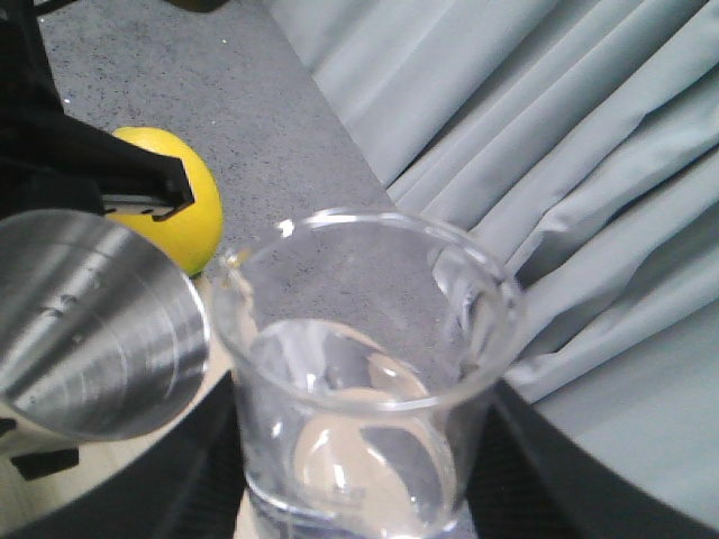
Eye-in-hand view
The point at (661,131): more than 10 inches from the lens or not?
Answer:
yes
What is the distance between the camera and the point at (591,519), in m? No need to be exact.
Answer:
The camera is 0.06 metres from the point at (591,519).
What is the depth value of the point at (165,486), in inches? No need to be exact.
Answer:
Maybe 3 inches.
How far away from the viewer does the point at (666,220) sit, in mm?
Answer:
The point at (666,220) sits about 471 millimetres away.
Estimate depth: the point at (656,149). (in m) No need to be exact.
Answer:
Close to 0.47 metres.
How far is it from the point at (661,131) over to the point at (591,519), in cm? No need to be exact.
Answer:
That's roughly 49 centimetres.
